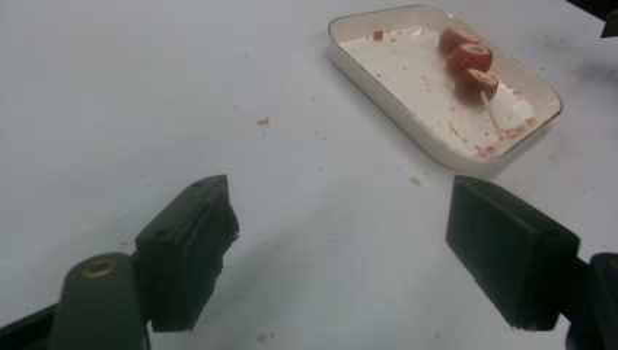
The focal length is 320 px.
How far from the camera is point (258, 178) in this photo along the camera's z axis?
15.7 centimetres

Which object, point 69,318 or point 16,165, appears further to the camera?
point 16,165

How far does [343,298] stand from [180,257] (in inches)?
3.46

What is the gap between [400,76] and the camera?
0.24 m

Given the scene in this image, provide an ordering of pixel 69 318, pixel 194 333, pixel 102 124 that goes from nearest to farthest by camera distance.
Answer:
pixel 69 318, pixel 194 333, pixel 102 124

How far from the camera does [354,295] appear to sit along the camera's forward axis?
133 mm

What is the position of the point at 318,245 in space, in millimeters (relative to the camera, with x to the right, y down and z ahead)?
(4, 32, 143)

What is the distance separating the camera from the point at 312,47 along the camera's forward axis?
23.8cm

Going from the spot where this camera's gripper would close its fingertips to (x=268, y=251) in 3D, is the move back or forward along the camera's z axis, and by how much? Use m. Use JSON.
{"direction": "forward", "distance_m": 0.022}

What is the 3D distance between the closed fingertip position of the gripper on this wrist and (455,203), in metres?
0.04

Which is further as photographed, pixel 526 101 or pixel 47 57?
pixel 526 101

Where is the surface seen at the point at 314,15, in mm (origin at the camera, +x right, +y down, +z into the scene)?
(4, -136, 267)

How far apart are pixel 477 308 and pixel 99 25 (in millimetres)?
264

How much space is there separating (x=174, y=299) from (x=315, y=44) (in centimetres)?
22.1

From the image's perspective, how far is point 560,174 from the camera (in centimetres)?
21.8

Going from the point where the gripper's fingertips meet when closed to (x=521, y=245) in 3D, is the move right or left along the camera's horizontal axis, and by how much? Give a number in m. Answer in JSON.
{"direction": "right", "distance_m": 0.037}

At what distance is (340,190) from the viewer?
0.16 metres

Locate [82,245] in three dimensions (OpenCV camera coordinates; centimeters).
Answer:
(-8.6, 2.7, 11.9)

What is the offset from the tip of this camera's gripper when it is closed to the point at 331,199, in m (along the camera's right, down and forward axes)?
(0.002, 0.005, 0.046)

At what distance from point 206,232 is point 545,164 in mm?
242

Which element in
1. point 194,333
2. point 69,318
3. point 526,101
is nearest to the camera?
point 69,318

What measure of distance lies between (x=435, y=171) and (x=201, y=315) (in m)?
0.15

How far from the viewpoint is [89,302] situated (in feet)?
0.17

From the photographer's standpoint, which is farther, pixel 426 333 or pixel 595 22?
pixel 595 22

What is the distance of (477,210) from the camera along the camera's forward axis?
83 mm

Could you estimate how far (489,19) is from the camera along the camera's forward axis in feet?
1.17

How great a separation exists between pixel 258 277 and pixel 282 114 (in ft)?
0.32
